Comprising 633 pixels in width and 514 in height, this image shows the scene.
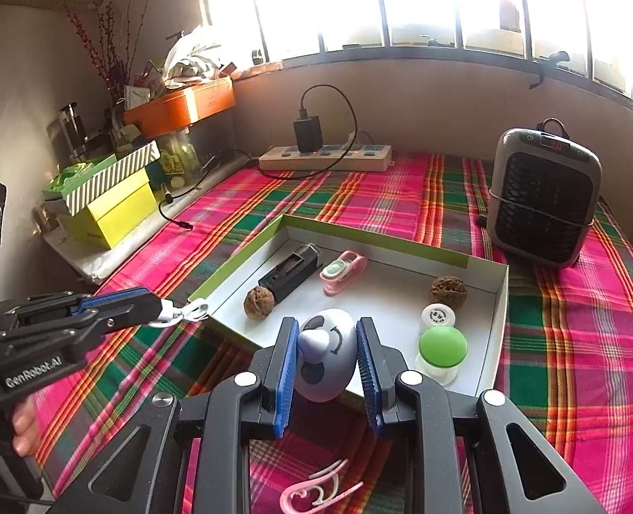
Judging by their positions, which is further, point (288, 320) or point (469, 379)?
point (469, 379)

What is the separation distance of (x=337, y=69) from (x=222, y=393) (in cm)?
57.8

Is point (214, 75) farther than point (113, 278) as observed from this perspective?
Yes

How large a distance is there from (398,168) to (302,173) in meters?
0.174

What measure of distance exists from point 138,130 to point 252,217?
421 millimetres

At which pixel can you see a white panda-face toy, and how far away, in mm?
[326,355], 108 mm

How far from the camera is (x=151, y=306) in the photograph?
14.7 centimetres

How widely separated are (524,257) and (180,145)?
24.94 inches

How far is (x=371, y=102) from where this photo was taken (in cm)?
48.4

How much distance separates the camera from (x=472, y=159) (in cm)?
45.7

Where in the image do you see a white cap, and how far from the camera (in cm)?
(437, 315), 19.2 cm

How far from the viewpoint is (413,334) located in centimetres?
20.5

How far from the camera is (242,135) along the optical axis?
641 mm

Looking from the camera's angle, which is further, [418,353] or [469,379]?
[418,353]

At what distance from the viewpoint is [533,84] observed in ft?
0.995

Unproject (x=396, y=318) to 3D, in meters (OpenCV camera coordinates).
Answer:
(0.066, 0.051, 0.219)

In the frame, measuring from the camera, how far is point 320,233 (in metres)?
0.294

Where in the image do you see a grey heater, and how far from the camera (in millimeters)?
[545, 192], 184 millimeters

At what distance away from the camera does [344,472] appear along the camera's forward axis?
13.4 centimetres

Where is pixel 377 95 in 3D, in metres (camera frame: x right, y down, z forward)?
(0.118, -0.316, 0.468)

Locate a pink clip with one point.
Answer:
[289, 502]
